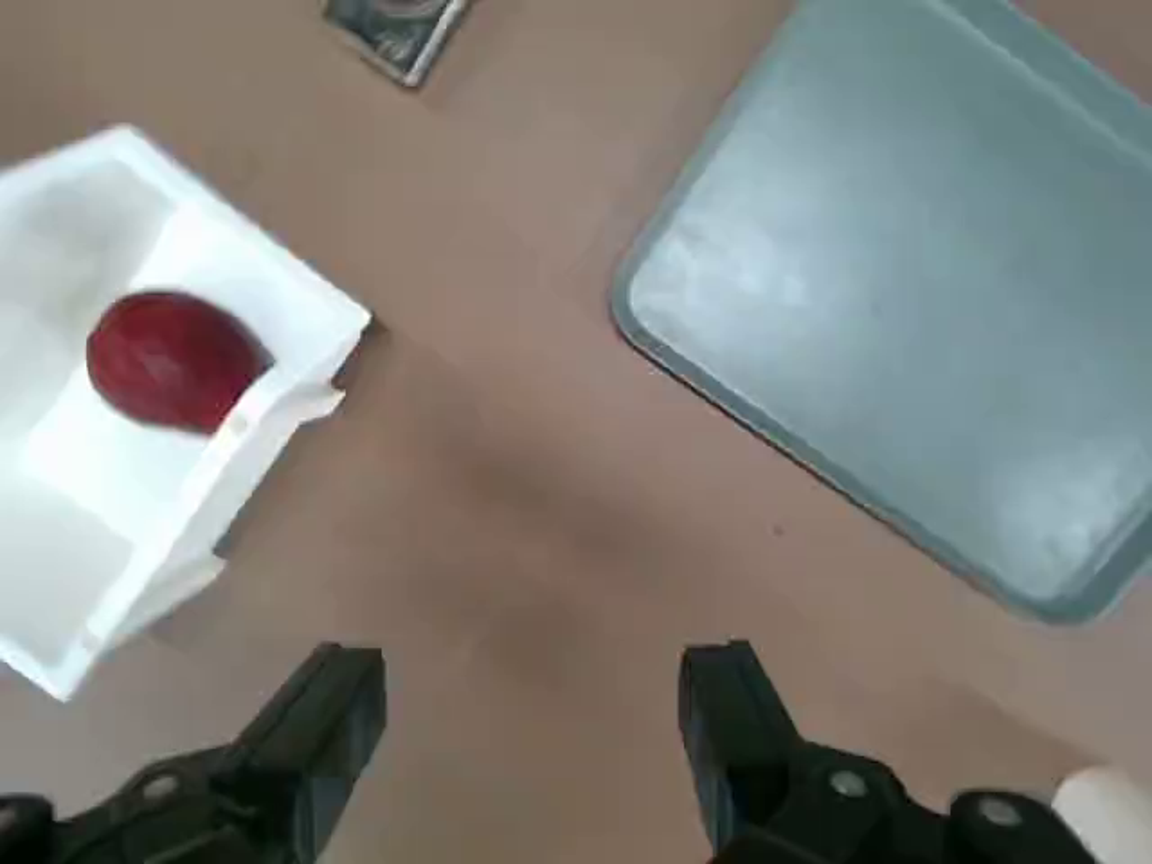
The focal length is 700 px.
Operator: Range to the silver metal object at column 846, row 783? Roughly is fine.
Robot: Roughly 93 mm
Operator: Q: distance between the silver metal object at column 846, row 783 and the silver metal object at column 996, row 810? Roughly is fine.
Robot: Roughly 17 mm
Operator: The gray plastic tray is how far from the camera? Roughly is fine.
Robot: Roughly 388 mm
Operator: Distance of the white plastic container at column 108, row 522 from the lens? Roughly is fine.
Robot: Roughly 436 mm
